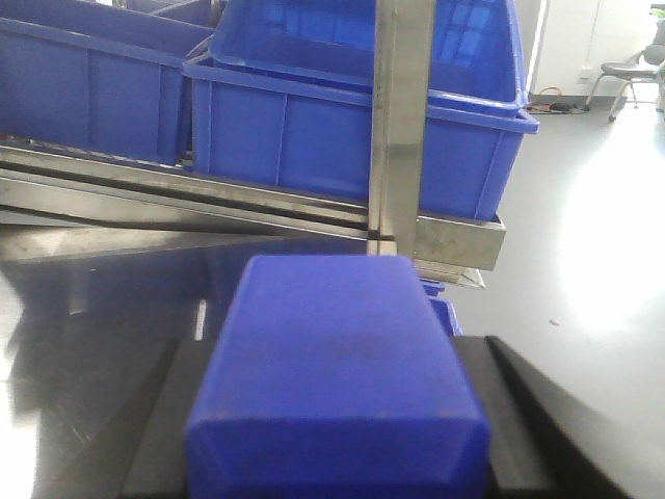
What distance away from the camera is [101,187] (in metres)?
0.698

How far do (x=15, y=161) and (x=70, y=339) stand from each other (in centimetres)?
35.8

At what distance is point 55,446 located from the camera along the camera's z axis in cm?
36.4

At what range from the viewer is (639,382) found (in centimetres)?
142.8

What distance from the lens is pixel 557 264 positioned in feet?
6.636

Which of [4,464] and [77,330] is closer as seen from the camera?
[4,464]

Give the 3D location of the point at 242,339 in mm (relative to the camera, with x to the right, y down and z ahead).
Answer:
(-15, 18, 87)

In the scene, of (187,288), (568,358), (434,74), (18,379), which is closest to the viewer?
(18,379)

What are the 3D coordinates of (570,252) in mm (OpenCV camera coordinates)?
(983, 81, 2118)

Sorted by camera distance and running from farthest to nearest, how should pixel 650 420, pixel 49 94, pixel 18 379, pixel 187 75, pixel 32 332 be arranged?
pixel 650 420, pixel 49 94, pixel 187 75, pixel 32 332, pixel 18 379

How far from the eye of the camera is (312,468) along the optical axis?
7.0 cm

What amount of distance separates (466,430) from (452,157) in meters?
0.660

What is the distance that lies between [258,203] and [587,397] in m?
1.155

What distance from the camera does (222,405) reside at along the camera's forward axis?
71 mm

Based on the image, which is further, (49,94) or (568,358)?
(568,358)

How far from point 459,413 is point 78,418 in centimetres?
39.7

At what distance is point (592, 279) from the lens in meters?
1.926

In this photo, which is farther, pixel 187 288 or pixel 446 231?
pixel 446 231

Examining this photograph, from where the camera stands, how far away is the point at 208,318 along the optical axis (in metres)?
0.507

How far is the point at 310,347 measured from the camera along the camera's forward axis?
0.084m

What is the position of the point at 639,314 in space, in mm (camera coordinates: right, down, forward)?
(1025, 273, 1720)

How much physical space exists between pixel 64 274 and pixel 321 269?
55.8 cm

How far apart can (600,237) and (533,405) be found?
242.4cm
